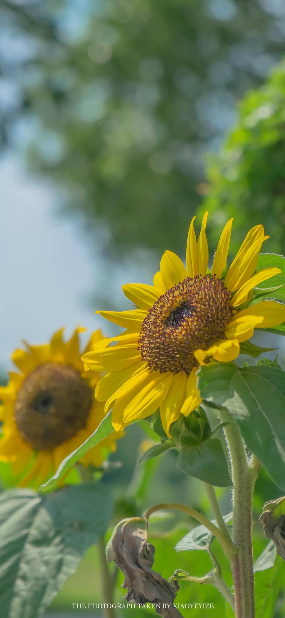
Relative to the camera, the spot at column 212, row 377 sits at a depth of 65 centimetres.
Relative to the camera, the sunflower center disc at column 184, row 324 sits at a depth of 73 centimetres.
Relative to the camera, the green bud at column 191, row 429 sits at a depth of 68 centimetres.
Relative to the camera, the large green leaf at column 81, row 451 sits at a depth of 73 centimetres.
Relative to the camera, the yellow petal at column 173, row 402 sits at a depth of 68 centimetres.
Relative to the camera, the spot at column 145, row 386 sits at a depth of 73 centimetres.
